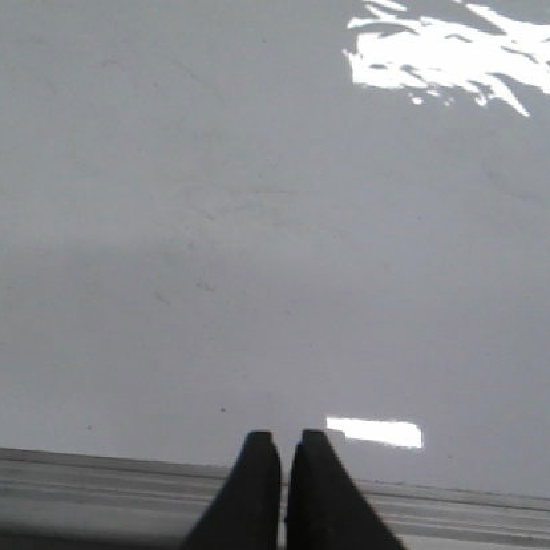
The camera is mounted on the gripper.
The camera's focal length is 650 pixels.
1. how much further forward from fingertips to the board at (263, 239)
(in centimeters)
About 9.3 cm, forward only.
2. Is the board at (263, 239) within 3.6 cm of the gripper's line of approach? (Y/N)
Y
